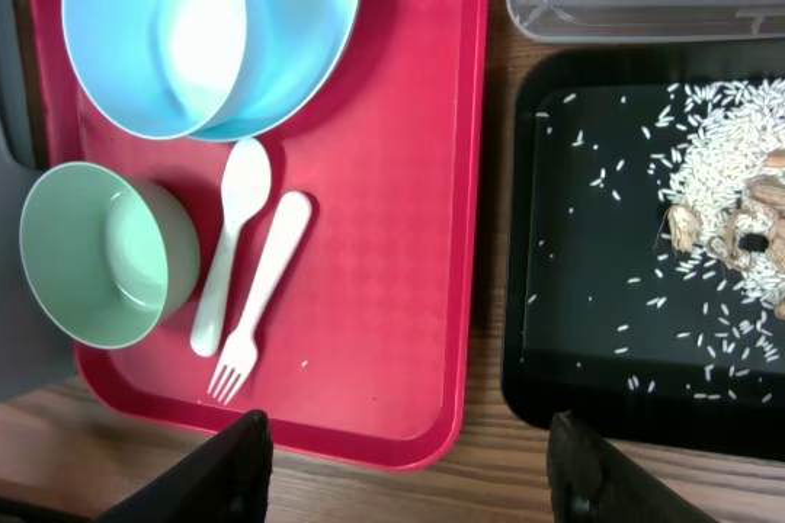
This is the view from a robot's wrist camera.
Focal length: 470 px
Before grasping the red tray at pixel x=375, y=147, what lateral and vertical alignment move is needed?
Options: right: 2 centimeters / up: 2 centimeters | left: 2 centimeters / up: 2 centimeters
left: 2 centimeters / up: 2 centimeters
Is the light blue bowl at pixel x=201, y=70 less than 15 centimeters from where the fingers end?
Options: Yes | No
No
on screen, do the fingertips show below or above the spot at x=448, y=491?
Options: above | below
above
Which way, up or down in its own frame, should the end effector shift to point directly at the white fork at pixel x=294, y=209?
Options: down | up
down
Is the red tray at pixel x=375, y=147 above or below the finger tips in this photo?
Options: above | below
above
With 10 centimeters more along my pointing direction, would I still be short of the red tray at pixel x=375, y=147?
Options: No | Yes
Yes
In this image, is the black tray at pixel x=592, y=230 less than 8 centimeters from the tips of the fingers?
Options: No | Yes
No
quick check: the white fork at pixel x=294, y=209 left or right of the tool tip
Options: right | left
left
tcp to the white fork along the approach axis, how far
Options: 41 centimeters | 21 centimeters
21 centimeters
